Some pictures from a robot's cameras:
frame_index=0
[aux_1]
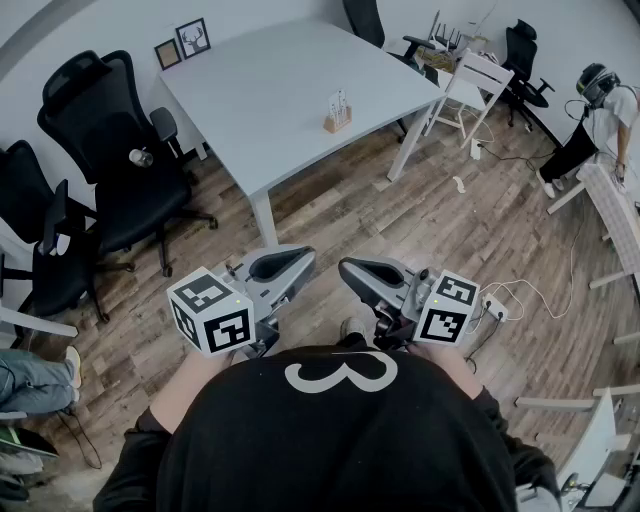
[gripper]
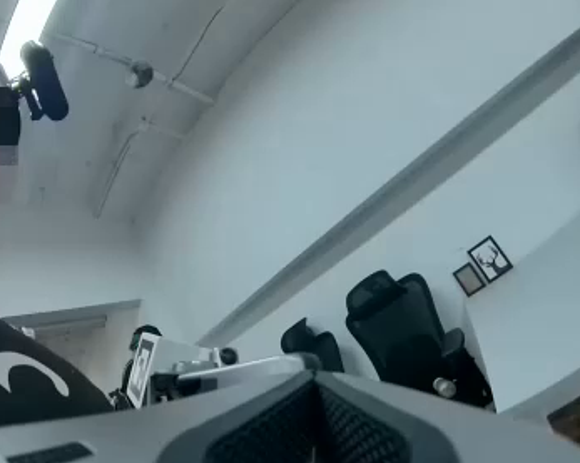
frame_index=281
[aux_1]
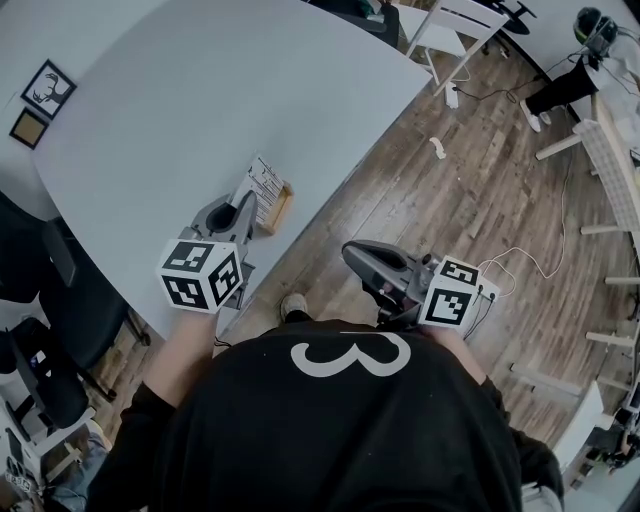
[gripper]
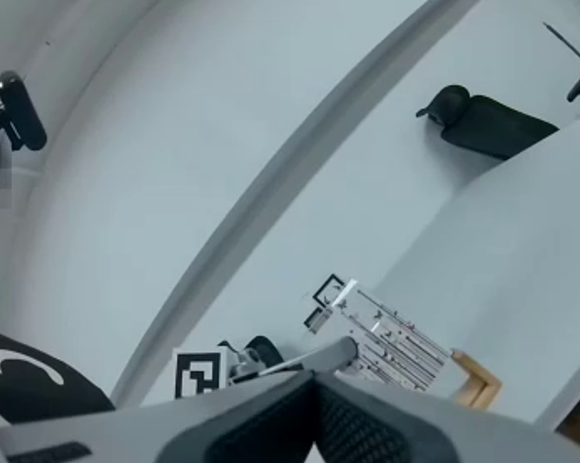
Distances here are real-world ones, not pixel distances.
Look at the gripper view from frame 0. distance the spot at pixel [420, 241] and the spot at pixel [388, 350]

I get 0.60 meters.

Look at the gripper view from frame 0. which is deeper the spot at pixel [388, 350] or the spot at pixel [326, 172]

The spot at pixel [326, 172], I'd say.

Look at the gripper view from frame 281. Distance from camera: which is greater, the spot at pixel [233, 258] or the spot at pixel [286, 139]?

The spot at pixel [233, 258] is further.

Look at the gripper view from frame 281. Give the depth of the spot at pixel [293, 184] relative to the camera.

I'd say 1.18 meters.

